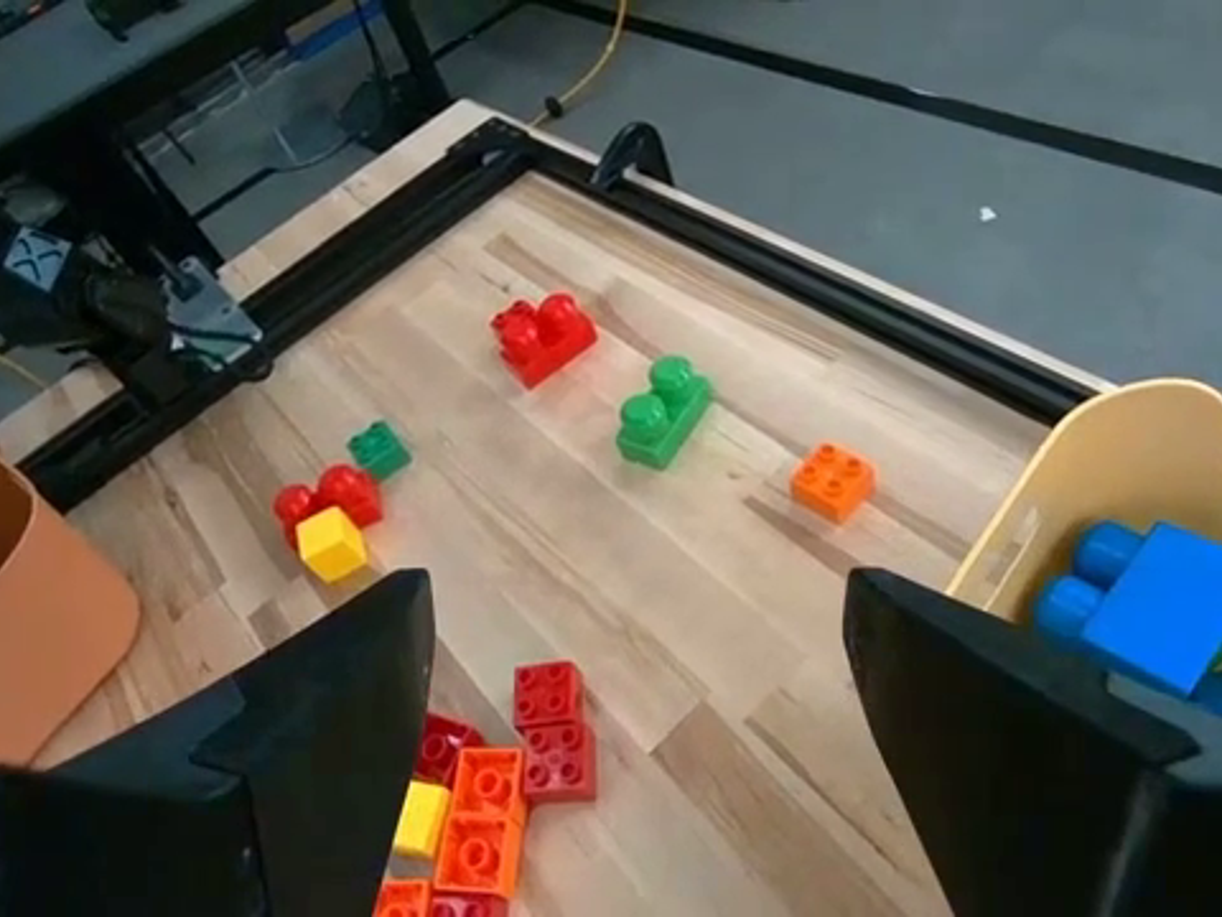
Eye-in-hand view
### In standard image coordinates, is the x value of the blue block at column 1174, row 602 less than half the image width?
No.

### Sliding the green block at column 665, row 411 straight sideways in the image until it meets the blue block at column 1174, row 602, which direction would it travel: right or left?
Right.

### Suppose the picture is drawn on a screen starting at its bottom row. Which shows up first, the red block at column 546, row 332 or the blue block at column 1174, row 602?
The blue block.

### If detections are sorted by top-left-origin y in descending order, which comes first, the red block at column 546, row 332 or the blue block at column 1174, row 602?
The blue block.

